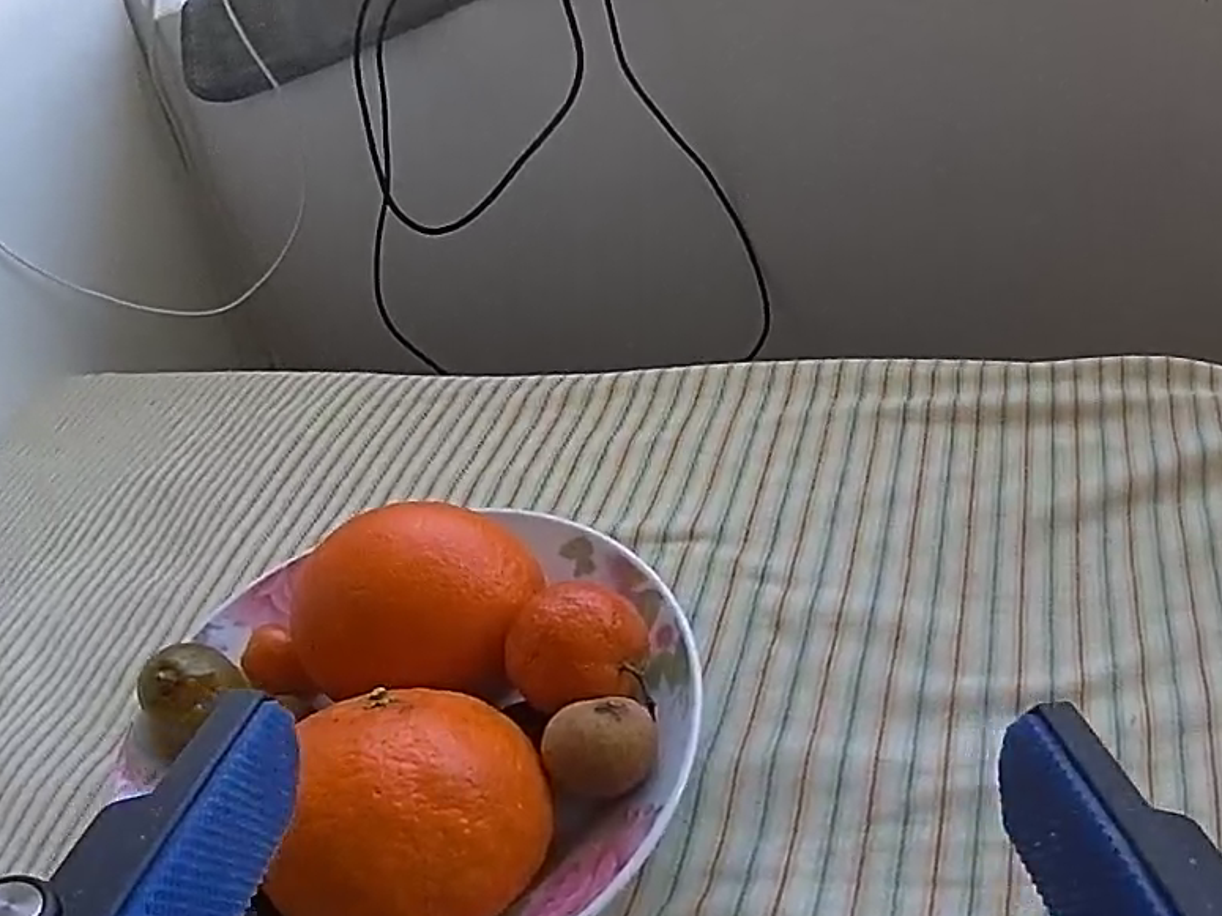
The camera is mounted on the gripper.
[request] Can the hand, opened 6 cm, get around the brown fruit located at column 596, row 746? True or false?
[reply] True.
